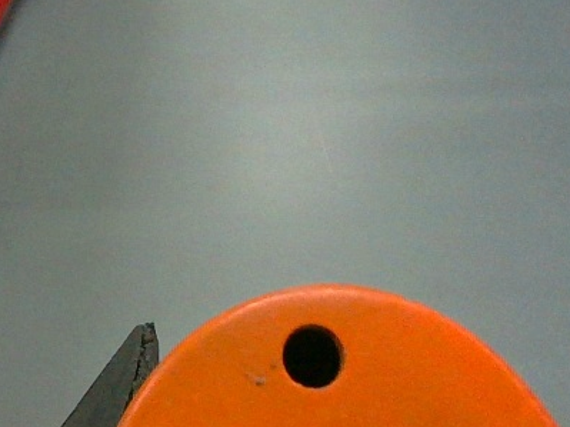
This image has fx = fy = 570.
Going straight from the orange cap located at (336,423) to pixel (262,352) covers 1.2 cm.
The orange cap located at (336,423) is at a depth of 6.9 cm.
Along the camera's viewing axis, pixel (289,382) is 6.9 cm out.
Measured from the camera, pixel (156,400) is 6.9 cm away.
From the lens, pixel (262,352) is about 6.9 cm away.
